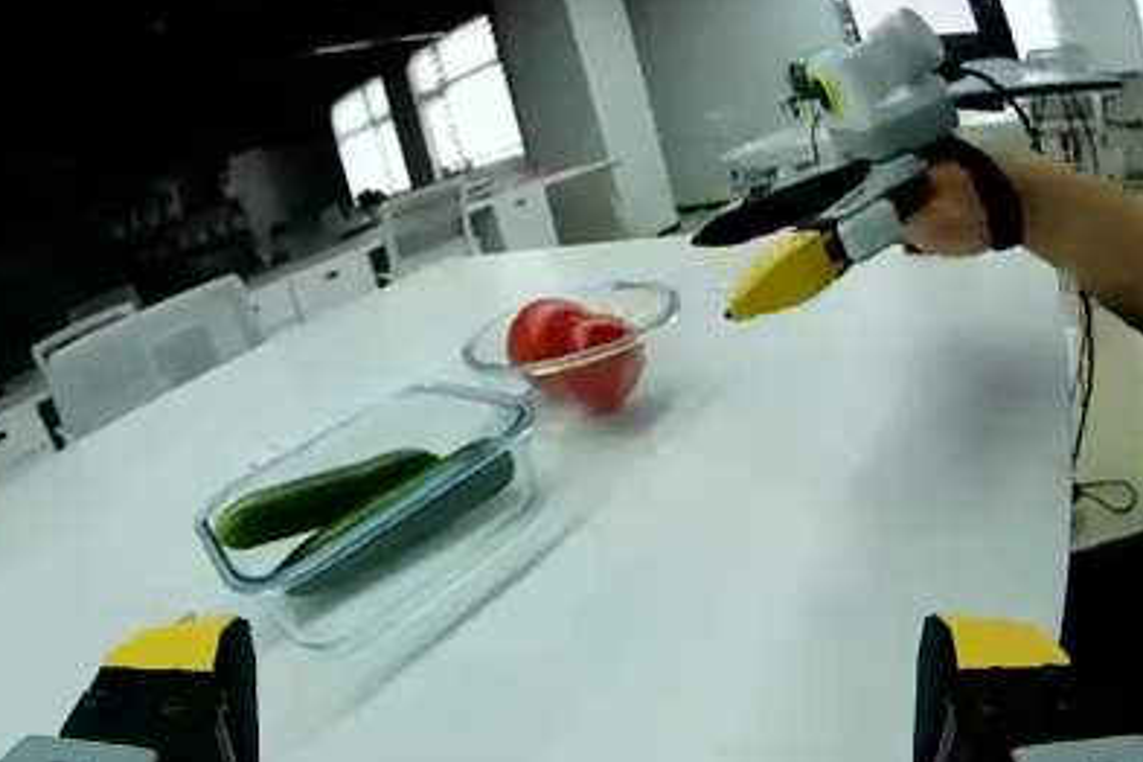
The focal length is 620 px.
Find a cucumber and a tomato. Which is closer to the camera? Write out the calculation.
Cucumber: at (283, 510), depth: about 29.7 cm
Tomato: at (542, 327), depth: about 46.6 cm
Comparison: 29.7 < 46.6
Answer: cucumber
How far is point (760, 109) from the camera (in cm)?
454.2
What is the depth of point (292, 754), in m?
0.193
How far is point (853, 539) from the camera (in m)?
0.249
